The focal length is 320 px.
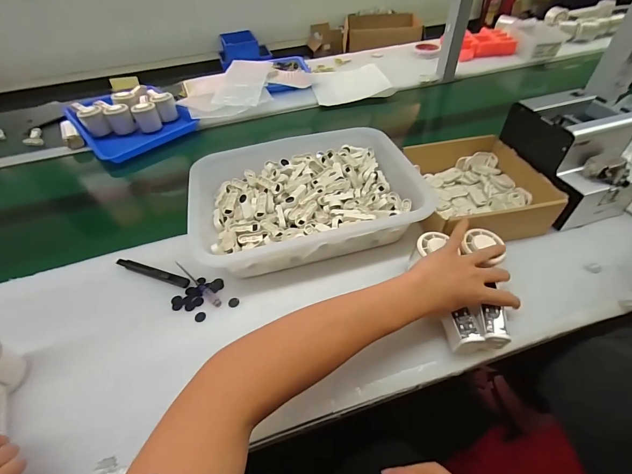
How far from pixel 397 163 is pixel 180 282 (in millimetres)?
399

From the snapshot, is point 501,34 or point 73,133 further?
point 501,34

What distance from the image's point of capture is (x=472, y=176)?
59.3cm

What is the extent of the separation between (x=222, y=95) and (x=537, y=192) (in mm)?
766

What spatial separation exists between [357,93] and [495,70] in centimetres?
48.8

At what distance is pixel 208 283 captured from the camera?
47.1 cm

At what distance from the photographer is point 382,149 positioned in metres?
0.576

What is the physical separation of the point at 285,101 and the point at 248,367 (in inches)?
29.71

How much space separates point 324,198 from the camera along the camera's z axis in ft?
1.688

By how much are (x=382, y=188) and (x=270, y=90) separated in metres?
0.518

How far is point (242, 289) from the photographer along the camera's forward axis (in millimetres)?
463

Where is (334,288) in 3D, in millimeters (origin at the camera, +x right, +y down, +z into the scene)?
(27, 75, 459)

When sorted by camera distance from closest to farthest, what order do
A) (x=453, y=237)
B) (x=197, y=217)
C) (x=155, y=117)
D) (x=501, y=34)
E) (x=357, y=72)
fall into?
1. (x=453, y=237)
2. (x=197, y=217)
3. (x=155, y=117)
4. (x=357, y=72)
5. (x=501, y=34)

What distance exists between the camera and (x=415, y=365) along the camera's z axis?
0.374 m

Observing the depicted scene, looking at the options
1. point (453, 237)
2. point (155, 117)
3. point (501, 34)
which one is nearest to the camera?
point (453, 237)

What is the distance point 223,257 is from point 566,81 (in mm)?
1282

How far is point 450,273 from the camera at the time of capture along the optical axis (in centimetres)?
34.9

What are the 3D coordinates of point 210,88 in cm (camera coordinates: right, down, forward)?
(-29.4, -41.3, 87.9)

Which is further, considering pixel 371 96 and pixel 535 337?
pixel 371 96

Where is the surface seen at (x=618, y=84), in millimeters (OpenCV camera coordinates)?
(523, -264, 546)

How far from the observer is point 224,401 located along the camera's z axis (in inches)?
9.04

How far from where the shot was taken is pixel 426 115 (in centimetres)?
104.0

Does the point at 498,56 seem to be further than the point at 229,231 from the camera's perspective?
Yes
